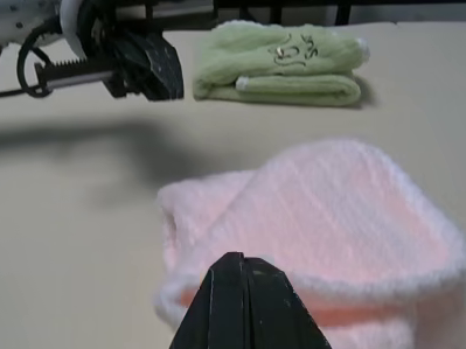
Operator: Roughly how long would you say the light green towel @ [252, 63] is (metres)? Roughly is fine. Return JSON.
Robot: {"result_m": 0.16}
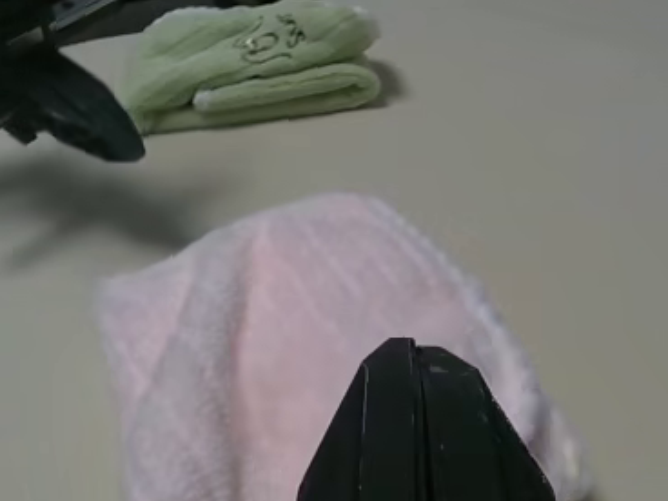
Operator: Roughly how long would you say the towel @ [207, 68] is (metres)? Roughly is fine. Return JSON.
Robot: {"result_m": 0.16}
